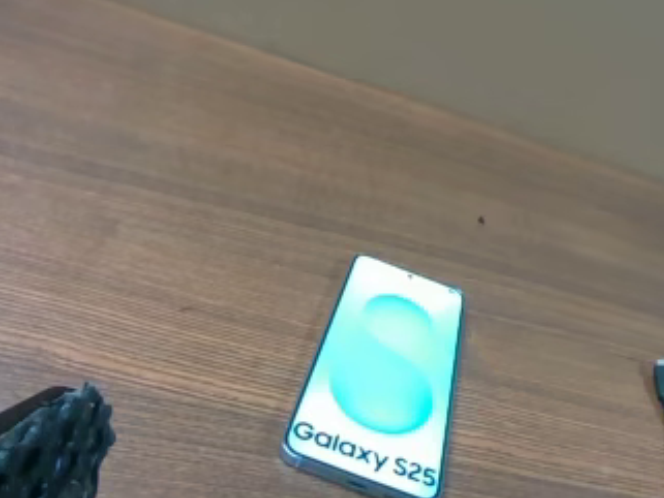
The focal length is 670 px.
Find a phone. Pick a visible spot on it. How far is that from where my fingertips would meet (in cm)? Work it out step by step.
Where the fingertips would meet: pixel (406, 424), depth ~ 9.5 cm
Phone: pixel (367, 426), depth ~ 29.2 cm
Ahead = object depth - fingertip depth = 29.2 - 9.5 = 19.7 cm
Right of the fingertips ~ -1.9 cm
Down from the fingertips ~ 7.1 cm
Distance = sqrt(ahead**2 + right**2 + down**2) = sqrt(19.7**2 + (-1.9)**2 + 7.1**2) = 21.0 cm
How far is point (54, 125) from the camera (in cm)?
40.2
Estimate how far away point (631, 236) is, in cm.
56.1
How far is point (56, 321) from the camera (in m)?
0.288
